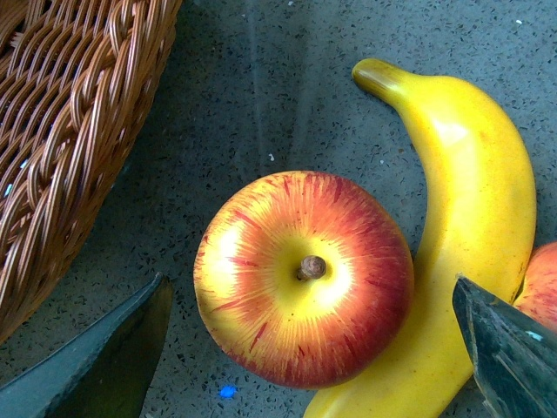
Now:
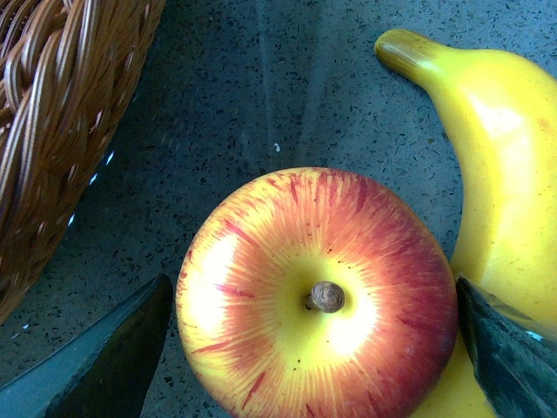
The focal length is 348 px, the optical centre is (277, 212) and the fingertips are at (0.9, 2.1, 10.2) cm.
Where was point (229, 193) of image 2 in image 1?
[231, 196]
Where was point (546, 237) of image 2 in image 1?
[485, 223]
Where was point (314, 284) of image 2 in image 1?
[303, 258]
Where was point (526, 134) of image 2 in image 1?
[470, 143]
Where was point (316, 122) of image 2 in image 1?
[304, 135]
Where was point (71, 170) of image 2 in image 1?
[99, 178]
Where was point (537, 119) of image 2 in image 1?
[478, 132]
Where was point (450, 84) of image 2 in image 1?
[413, 103]
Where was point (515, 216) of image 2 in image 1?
[463, 208]
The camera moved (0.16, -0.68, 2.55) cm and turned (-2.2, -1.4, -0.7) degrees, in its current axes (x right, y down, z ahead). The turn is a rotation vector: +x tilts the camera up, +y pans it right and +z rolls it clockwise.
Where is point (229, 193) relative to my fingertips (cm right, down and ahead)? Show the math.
Match in image 1: (231, 196)
Lens distortion: small, but the point shifts too little to triangulate reliably
Estimated depth ≈ 14.9 cm
Right of the camera = (x - centre x) × depth / focal length = (229 - 277) × 14.9 / 348 = -2.1 cm
Down from the camera = (y - centre y) × depth / focal length = (193 - 212) × 14.9 / 348 = -0.8 cm
From the fingertips = (right, down, depth) - fingertips = (-2.1, -0.8, 14.9) - (0.9, 2.1, 10.2) = (-3.0, -2.9, 4.7) cm
Would the fingertips close on that exact spot? no
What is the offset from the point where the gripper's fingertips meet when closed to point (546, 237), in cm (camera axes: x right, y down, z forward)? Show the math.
Match in image 1: (485, 223)
Lens distortion: small
Without the rotation = (485, 223) rotated by (2.2, 1.4, 0.7) degrees = (497, 212)
Disparity in x = 497 - 546 = -49 px
Pixels from centre = 497 - 277 = 220 px
Depth = (focal length × move right - pixels from centre × move ahead) / disparity = (348 × 0.16 - 220 × 2.55) / (-49) = (55.68 - 561) / (-49) = -505.32 / (-49) = 10.3 cm
Right of the camera = (x - centre x) × depth / focal length = (546 - 277) × 10.3 / 348 = 8.0 cm
Down from the camera = (y - centre y) × depth / focal length = (237 - 212) × 10.3 / 348 = 0.7 cm
From the fingertips = (right, down, depth) - fingertips = (8.0, 0.7, 10.3) - (0.9, 2.1, 10.2) = (7.1, -1.4, 0.1) cm
Would the fingertips close on that exact spot? no
